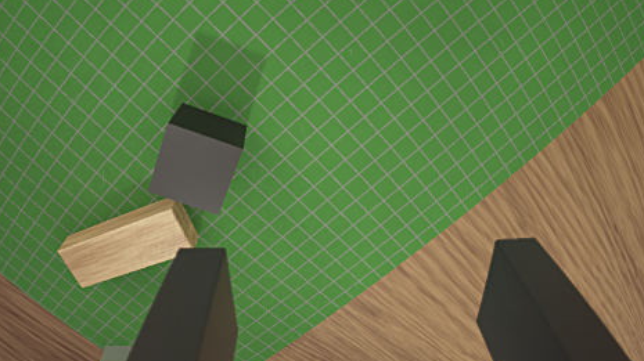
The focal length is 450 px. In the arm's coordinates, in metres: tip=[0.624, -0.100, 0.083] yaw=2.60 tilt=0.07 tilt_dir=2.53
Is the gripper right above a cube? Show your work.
Cube: at (198, 158)
Spot straight below the gripper: (308, 107)
Offset right in the image ≈ -0.048 m
Offset up in the image ≈ -0.010 m
Image right, in the arm's axes = (cos(yaw), sin(yaw)) = (cos(2.60), sin(2.60)) = (-0.857, 0.516)
Image up, in the arm's axes = (-sin(yaw), cos(yaw)) = (-0.516, -0.857)
Move = offset right × image right + offset up × image up = -0.048 × (-0.857, 0.516) + (-0.010) × (-0.516, -0.857) = (0.046, -0.016) m
Goal = tip + move = (0.624, -0.100) + (0.046, -0.016) = (0.670, -0.116) m
Distance to move = √(0.046² + (-0.016)²) = 0.049 m
Lined up (within 0.02 m)? 0.049 ≥ 0.02, so no
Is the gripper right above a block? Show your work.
Block: at (129, 242)
Spot straight below the gripper: (308, 107)
Offset right in the image ≈ -0.092 m
Offset up in the image ≈ -0.058 m
Image right, in the arm's axes = (cos(yaw), sin(yaw)) = (cos(2.60), sin(2.60)) = (-0.857, 0.516)
Image up, in the arm's axes = (-sin(yaw), cos(yaw)) = (-0.516, -0.857)
Move = offset right × image right + offset up × image up = -0.092 × (-0.857, 0.516) + (-0.058) × (-0.516, -0.857) = (0.109, 0.002) m
Goal = tip + move = (0.624, -0.100) + (0.109, 0.002) = (0.733, -0.098) m
Distance to move = √(0.109² + 0.002²) = 0.109 m
Lined up (within 0.02 m)? 0.109 ≥ 0.02, so no
